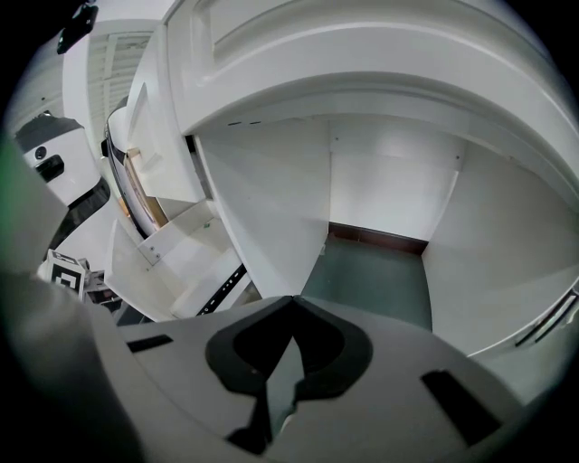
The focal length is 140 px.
Question: How far is the dark runner near (x=226, y=285) located from the open kneehole near (x=381, y=263)? Answer in cm. A rough figure will do. Leave out the unit.
Answer: 70

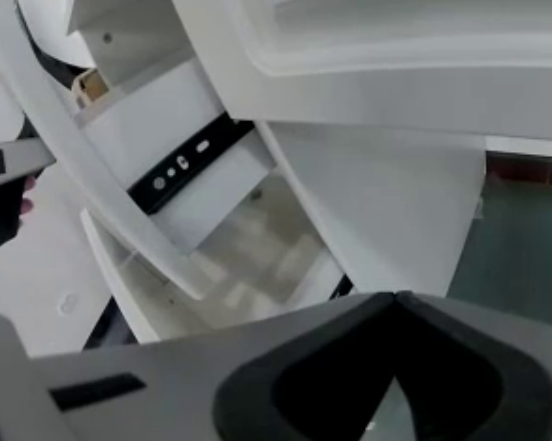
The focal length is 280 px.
Question: How far is the surface at (x=390, y=46) located from the surface at (x=328, y=196)? Answer in cm. A rough figure will do. Leave out the unit.
Answer: 16

